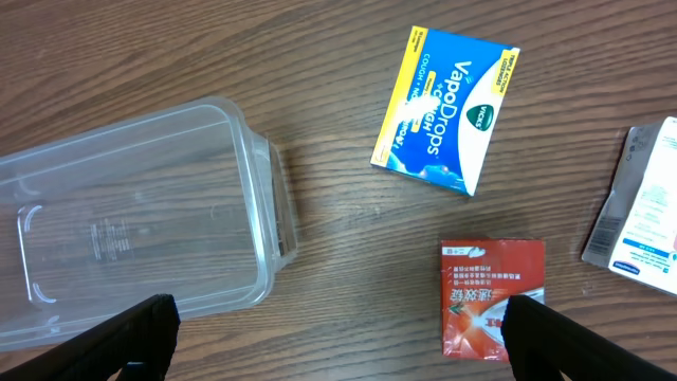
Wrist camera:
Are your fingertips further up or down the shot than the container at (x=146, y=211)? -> down
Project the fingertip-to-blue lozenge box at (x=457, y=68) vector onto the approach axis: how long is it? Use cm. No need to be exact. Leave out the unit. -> 20
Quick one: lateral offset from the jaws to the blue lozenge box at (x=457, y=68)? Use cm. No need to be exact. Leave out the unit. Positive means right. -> +9
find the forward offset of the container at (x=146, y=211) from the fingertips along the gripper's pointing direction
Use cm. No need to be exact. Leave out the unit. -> 22
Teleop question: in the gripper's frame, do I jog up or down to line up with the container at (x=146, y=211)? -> down
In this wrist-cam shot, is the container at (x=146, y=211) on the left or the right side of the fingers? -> left
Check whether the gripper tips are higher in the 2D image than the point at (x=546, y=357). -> yes
